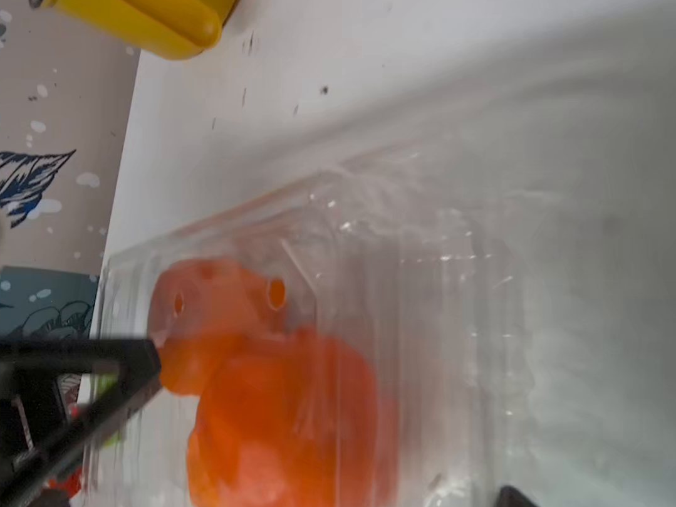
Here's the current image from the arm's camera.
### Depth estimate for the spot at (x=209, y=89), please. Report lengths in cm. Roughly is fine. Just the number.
34

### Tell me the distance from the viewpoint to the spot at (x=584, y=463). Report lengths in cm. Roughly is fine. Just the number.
14

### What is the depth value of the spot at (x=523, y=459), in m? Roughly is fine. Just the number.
0.15

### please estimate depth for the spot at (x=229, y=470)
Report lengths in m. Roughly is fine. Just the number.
0.15

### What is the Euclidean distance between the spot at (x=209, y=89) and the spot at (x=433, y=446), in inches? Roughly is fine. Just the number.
12

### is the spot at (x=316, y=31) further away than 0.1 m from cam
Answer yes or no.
yes

